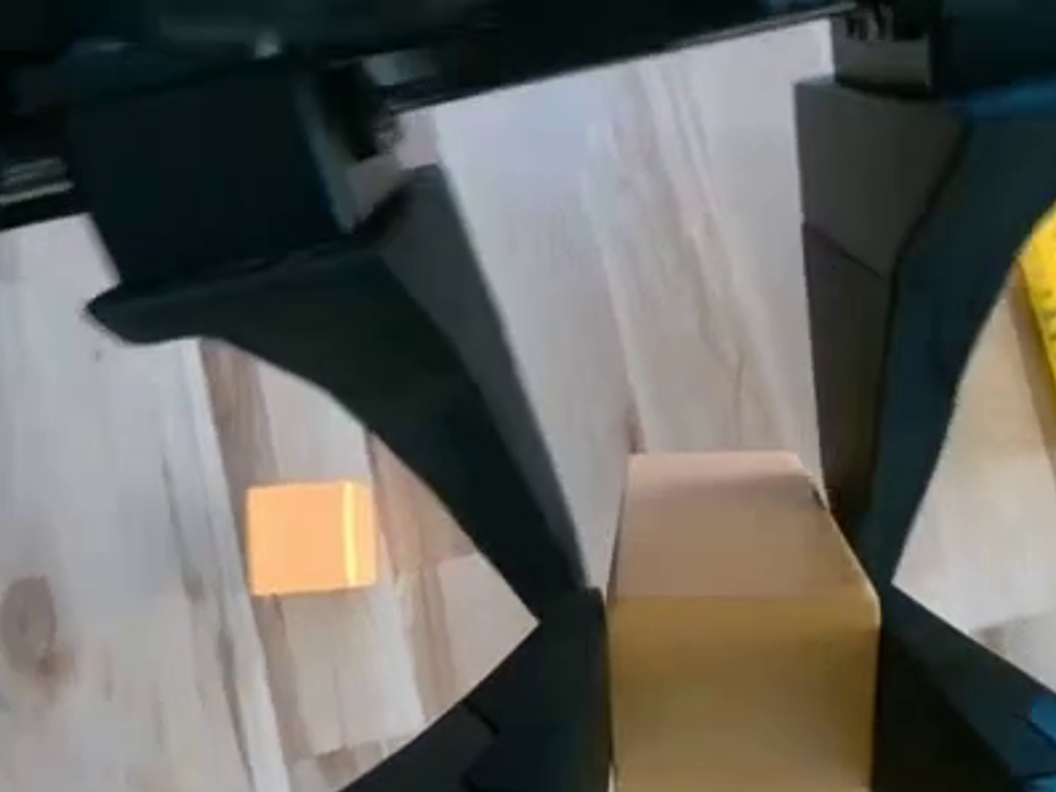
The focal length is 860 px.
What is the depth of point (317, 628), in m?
0.267
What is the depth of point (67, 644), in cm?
25.9
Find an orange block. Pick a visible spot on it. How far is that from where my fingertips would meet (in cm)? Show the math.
Where the fingertips would meet: at (728, 628), depth ≈ 10.9 cm
Orange block: at (312, 519), depth ≈ 24.0 cm
Forward = object depth - fingertip depth = 24.0 - 10.9 = 13.1 cm
Right of the fingertips ≈ -10.3 cm
Down from the fingertips ≈ -0.8 cm
Straight-line distance = √(forward² + right² + down²) = √(13.1² + (-10.3)² + (-0.8)²) = 16.7 cm
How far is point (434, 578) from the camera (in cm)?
27.2
